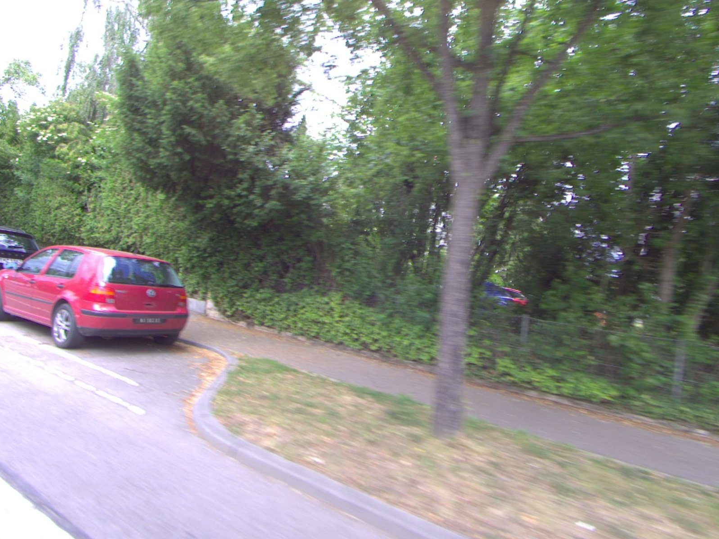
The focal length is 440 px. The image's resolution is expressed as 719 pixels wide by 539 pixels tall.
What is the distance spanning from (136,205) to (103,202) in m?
1.66

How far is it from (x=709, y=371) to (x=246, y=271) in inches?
348

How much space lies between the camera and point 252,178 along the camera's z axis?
31.7 ft

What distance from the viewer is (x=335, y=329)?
8.77 metres

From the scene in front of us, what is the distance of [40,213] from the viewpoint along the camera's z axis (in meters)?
15.2

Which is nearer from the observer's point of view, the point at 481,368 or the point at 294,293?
the point at 481,368

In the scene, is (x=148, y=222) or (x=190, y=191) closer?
(x=190, y=191)

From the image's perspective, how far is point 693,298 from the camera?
611 centimetres

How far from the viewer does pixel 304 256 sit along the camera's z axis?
32.1 feet

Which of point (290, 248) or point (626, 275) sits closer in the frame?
point (626, 275)

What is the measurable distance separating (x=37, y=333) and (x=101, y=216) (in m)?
7.41

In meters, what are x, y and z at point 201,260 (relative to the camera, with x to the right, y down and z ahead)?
(-3.80, -0.20, 10.86)

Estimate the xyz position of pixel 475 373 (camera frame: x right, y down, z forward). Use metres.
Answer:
(1.90, 1.65, 7.16)

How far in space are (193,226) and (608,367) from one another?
916 cm

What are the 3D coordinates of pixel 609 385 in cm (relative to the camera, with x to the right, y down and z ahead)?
(358, 160, 617)

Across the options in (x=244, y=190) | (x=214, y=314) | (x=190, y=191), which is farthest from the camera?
(x=214, y=314)

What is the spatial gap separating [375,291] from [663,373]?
483 cm

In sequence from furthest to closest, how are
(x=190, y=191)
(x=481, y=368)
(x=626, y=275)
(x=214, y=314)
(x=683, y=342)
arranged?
(x=214, y=314) → (x=190, y=191) → (x=626, y=275) → (x=481, y=368) → (x=683, y=342)

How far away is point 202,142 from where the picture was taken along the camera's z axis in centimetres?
793

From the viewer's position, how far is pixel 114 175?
12.9 m

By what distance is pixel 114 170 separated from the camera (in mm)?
12861

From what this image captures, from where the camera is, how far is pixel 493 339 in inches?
326

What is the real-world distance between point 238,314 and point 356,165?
5.90 meters
